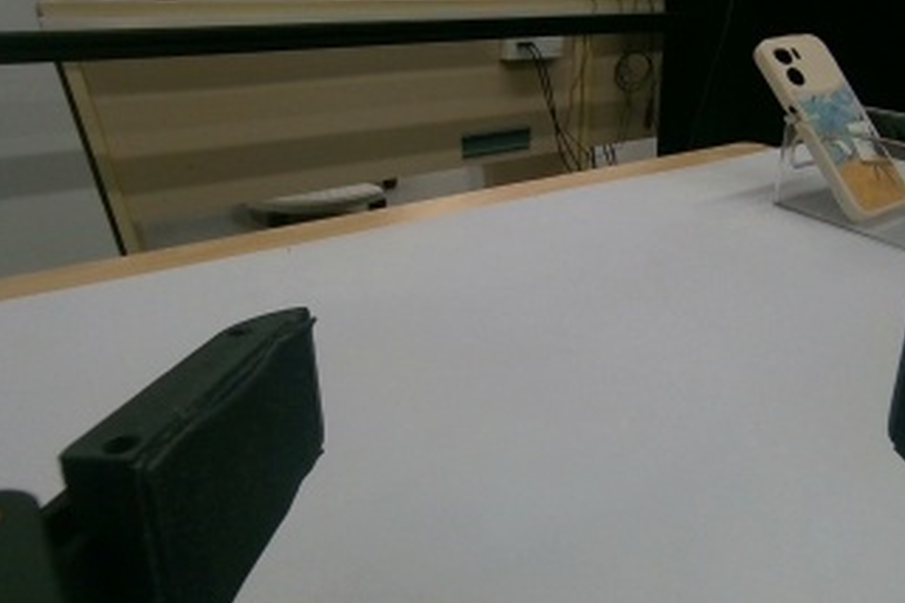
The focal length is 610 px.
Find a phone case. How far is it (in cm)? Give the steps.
Location: (793, 60)
Edge pixels: (781, 37), (884, 212)
Size in the image = √((884 − 781)² + (212 − 37)²) = 203 px
True size ≈ 16.7 cm
Depth = focal length × true size / size in the image = 610 × 16.7 / 203 = 50.2 cm
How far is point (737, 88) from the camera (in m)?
1.449
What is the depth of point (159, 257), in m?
0.461
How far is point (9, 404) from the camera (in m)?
0.272
